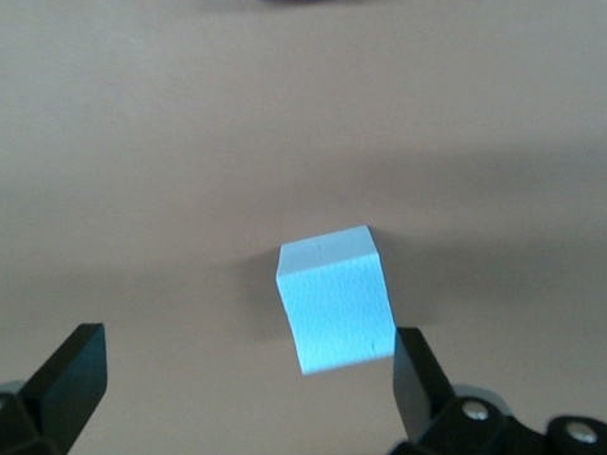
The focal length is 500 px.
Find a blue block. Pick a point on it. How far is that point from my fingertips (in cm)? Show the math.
Where the fingertips would meet: pixel (255, 338), depth ~ 16.4 cm
Blue block: pixel (336, 300), depth ~ 27.8 cm
Forward = object depth - fingertip depth = 27.8 - 16.4 = 11.4 cm
Right of the fingertips ~ 3.8 cm
Down from the fingertips ~ 2.0 cm
Total distance = sqrt(forward**2 + right**2 + down**2) = sqrt(11.4**2 + 3.8**2 + 2.0**2) = 12.2 cm
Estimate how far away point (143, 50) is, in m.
0.32
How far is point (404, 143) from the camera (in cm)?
32.2
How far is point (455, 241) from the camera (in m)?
0.33
